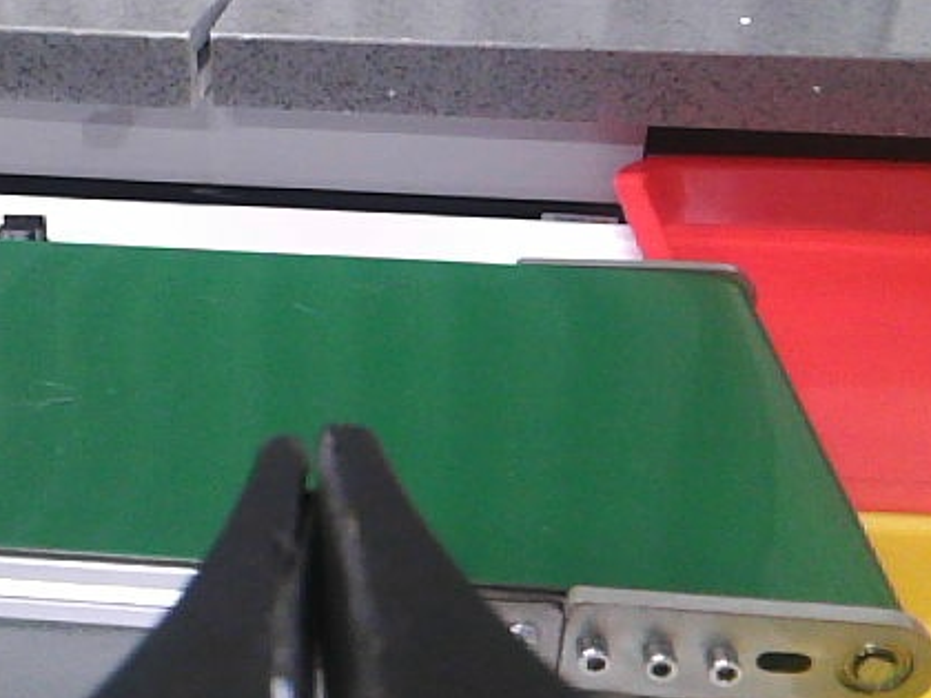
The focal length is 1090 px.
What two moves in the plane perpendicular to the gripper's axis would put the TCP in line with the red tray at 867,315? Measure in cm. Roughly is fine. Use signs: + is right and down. 24, 14
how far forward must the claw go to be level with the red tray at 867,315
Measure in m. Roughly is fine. 0.34
